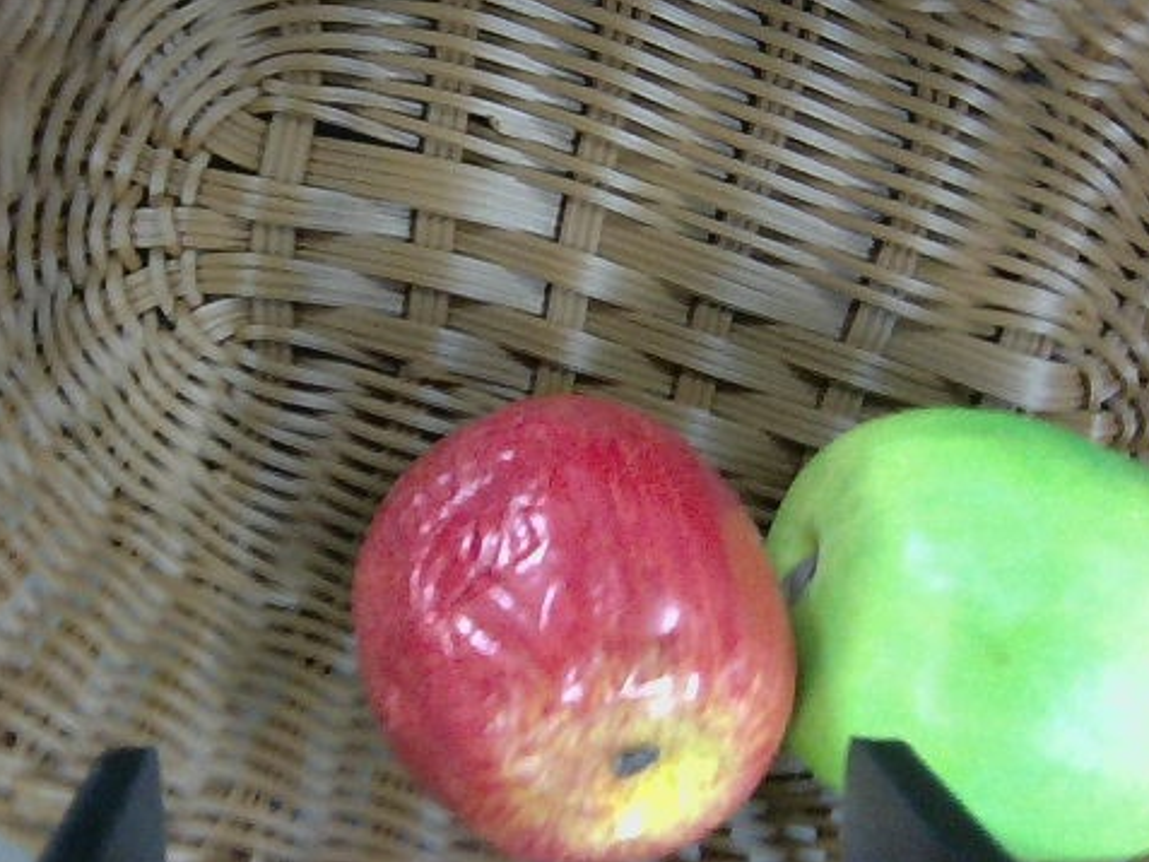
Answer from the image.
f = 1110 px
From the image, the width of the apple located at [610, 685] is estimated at 7.3 cm.
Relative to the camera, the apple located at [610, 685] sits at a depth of 17.6 cm.
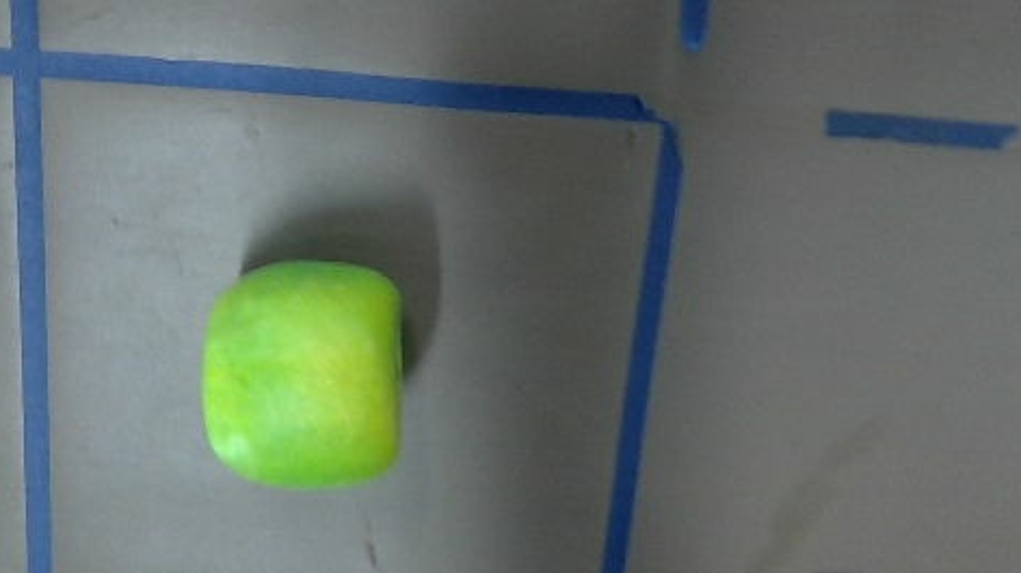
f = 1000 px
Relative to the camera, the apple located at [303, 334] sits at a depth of 32.6 cm.
